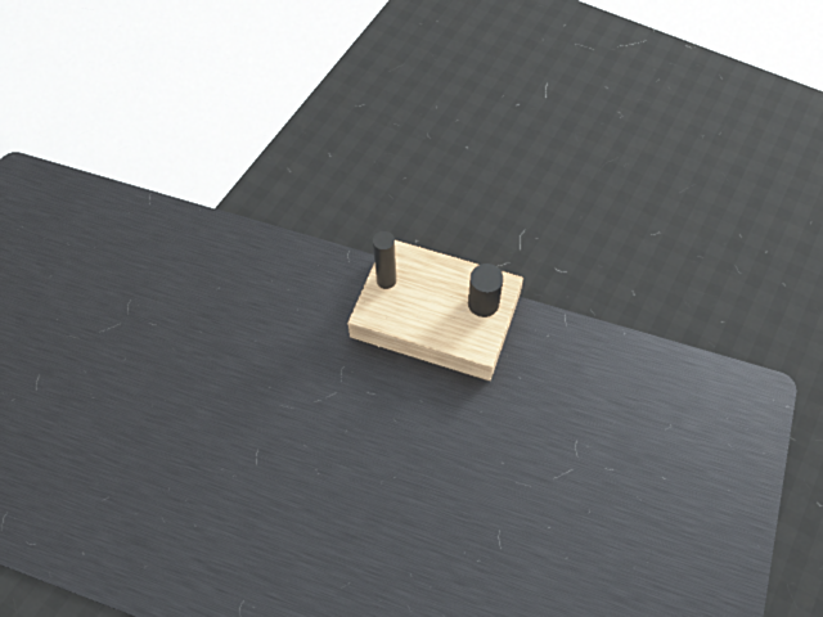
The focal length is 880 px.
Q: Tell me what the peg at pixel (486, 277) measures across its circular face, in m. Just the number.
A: 0.022
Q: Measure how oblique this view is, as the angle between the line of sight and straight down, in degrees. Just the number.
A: 29
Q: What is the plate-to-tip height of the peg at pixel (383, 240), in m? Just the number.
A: 0.050
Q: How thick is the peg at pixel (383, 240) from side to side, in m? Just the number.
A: 0.014
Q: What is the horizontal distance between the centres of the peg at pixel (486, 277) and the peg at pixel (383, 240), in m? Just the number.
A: 0.069
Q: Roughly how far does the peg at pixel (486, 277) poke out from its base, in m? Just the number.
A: 0.033
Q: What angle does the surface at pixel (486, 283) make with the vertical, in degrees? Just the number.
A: 90
